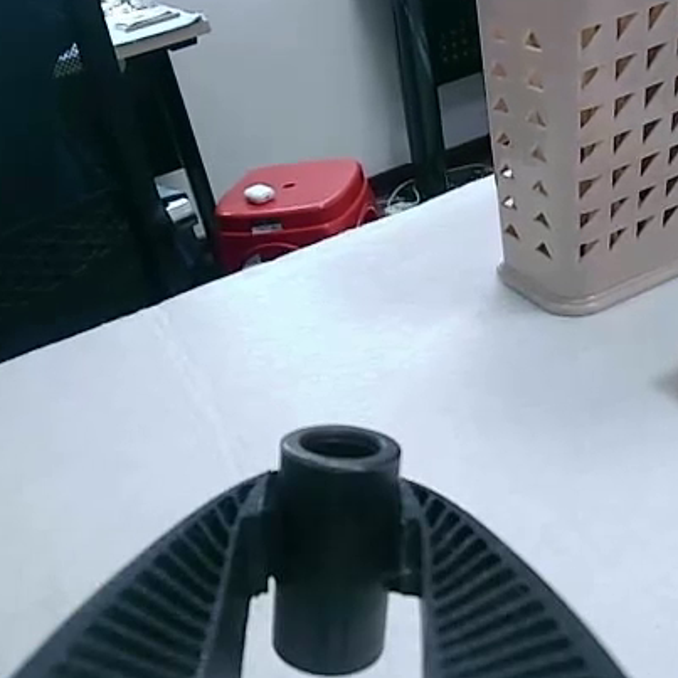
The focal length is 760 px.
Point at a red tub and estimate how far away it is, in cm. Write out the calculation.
Location: (288, 199)
Edge pixels: (217, 228), (367, 182)
Apparent span = sqrt((367 - 217)^2 + (228 - 182)^2) = 157 px
Actual span: about 25.0 cm
Depth = focal length * actual span / apparent span = 760 * 25.0 / 157 = 121.0 cm
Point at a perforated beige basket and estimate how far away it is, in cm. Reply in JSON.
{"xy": [633, 135], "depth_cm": 29.2}
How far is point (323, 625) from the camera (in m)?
0.123
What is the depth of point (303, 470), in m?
0.119
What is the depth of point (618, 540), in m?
0.236
